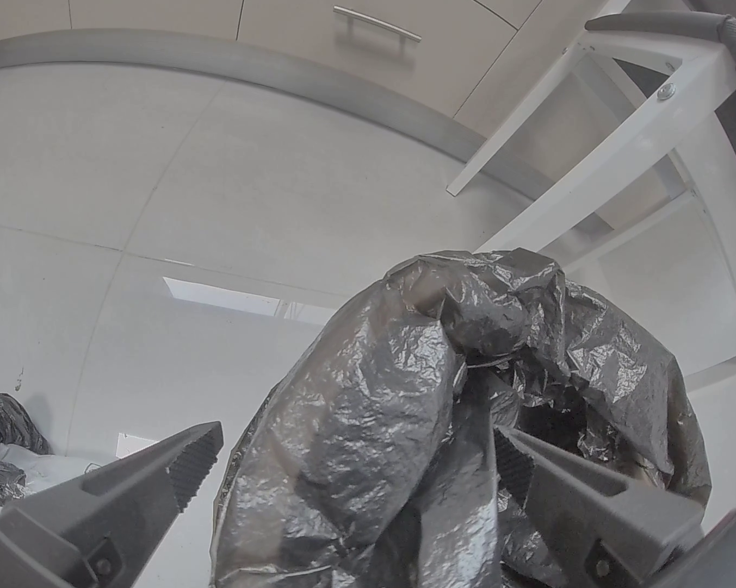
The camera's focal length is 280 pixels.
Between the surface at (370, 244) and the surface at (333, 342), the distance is 36.9 cm.
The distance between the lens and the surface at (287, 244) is 37.0 cm.
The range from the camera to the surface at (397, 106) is 54.3 cm.
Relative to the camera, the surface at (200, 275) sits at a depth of 30.2 cm.
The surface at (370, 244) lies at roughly 43.1 cm from the camera.
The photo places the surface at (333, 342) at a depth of 7.4 cm.
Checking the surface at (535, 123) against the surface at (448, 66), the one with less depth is the surface at (448, 66).
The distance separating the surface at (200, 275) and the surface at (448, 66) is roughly 55.1 cm.
